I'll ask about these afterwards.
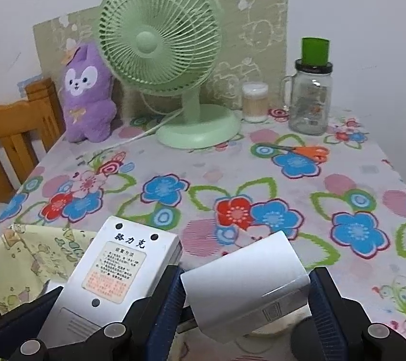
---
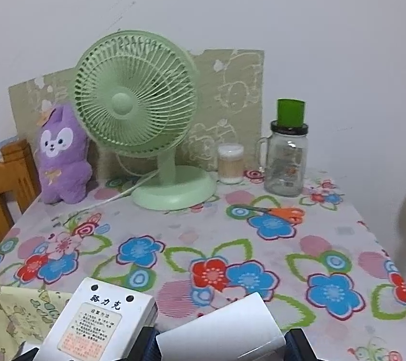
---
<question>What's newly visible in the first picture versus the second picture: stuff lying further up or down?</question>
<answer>Down</answer>
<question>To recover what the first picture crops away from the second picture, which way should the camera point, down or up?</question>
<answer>Up</answer>
